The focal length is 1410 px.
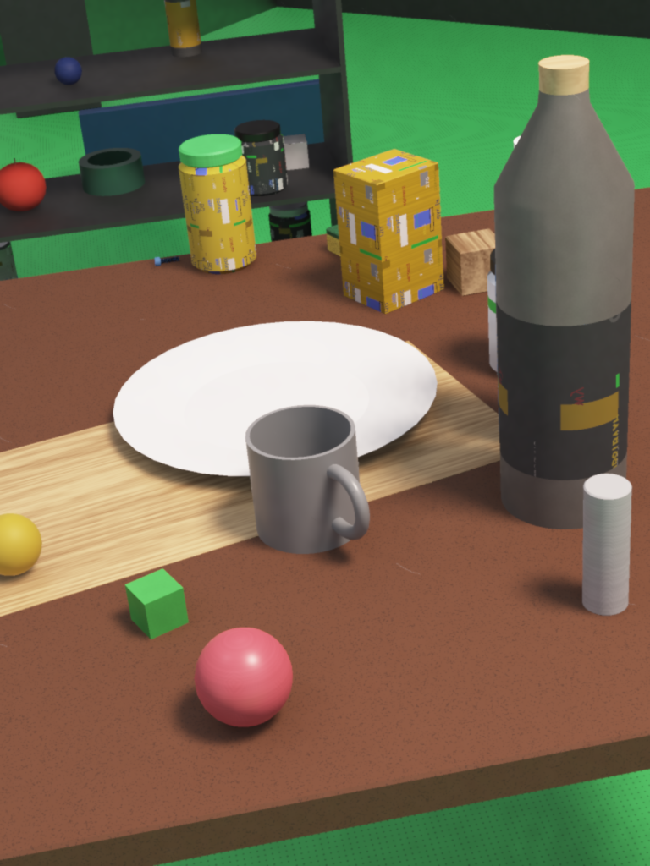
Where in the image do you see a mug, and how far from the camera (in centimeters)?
[309,485], 94.0 centimeters

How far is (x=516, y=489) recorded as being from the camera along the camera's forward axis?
0.973m

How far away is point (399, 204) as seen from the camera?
1258mm

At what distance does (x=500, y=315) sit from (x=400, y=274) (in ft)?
1.227

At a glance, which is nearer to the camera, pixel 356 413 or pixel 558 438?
pixel 558 438

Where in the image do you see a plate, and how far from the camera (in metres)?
(263, 375), 1.198 metres

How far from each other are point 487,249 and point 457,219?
19.7 centimetres

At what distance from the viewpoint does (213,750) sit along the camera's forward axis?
80.3 cm

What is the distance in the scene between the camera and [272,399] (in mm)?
1158

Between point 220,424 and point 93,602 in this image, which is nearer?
point 93,602

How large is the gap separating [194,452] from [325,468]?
0.173 metres

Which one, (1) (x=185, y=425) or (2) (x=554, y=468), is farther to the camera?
(1) (x=185, y=425)

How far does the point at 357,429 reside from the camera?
109.7 centimetres

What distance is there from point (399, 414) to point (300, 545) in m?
0.181

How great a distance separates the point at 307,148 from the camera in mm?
2501

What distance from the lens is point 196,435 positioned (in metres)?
1.115

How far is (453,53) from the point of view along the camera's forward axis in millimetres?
4532

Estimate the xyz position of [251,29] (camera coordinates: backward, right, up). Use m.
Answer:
(-5.040, -0.262, 1.448)

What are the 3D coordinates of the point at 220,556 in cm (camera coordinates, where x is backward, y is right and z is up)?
(-97.3, -7.2, -8.6)
